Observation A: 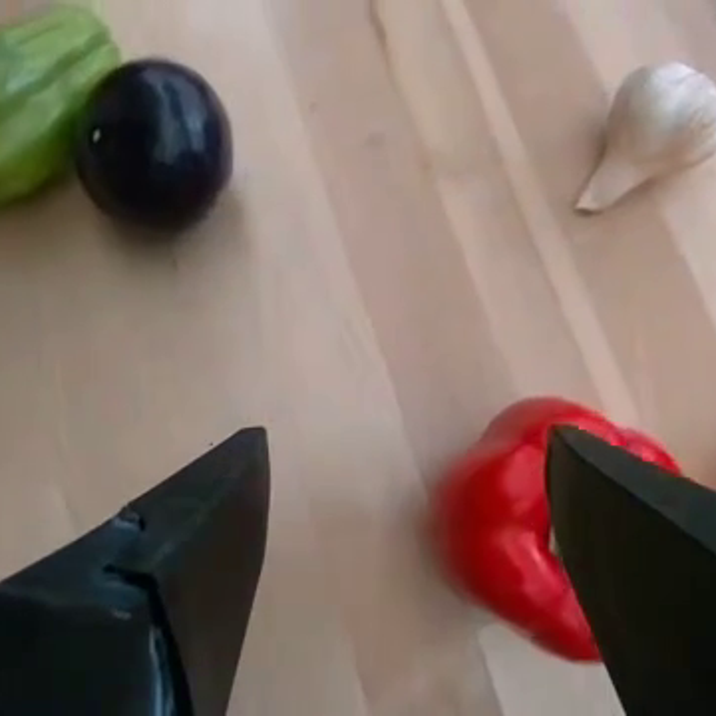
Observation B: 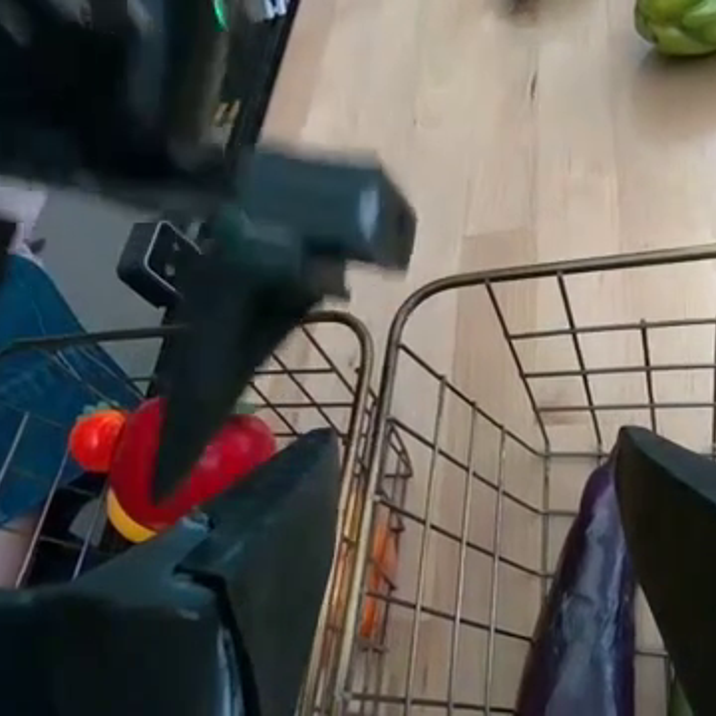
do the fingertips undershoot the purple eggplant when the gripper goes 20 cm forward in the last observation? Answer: No
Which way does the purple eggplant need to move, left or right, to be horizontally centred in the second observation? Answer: Left
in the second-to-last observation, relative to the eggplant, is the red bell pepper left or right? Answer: Right
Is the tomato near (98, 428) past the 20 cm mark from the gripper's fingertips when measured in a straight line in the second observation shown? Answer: Yes
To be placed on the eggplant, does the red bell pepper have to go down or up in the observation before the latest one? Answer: Up
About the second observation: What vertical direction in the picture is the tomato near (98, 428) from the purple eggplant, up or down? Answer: Up
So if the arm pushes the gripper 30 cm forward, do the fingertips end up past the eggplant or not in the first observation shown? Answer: Yes
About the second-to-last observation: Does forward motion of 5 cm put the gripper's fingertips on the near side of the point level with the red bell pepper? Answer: Yes
